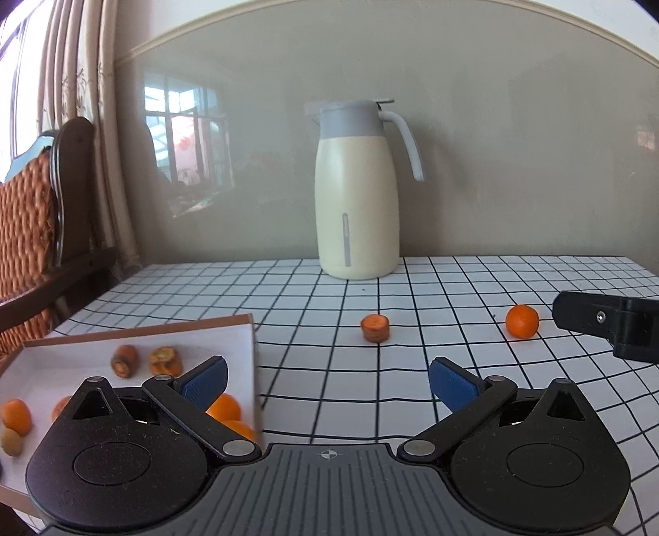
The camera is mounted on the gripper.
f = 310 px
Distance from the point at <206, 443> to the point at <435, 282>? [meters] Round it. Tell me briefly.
approx 0.43 m
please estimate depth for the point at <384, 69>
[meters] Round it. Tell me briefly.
Estimated at 0.46 m.
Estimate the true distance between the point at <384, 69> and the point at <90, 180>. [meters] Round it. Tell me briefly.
They're about 0.69 m apart.
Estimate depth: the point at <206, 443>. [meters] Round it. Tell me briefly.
0.06 m.
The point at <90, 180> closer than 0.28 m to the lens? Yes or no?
no
